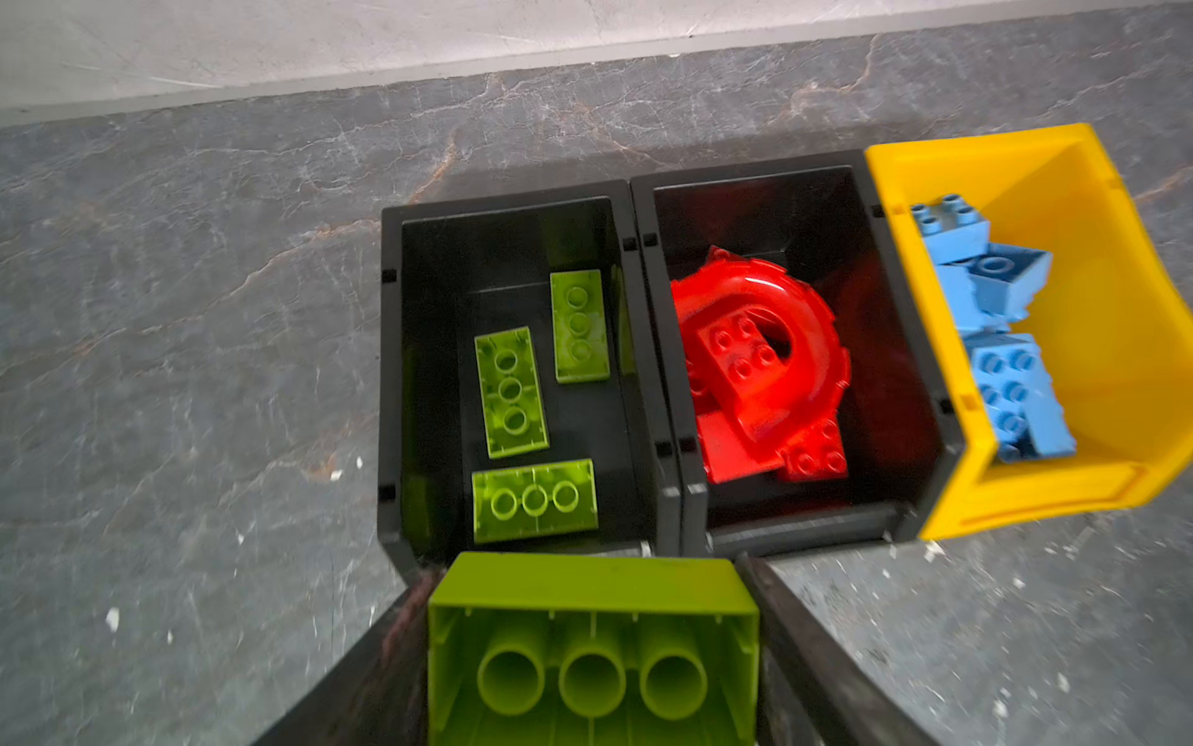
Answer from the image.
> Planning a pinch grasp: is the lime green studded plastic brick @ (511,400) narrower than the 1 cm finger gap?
No.
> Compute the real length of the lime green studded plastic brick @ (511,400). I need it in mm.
66 mm.
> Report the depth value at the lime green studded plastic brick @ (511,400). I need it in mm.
231 mm.
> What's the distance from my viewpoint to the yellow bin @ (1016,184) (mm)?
235 mm.
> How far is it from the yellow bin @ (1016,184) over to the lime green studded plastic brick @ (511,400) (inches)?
12.0 in.
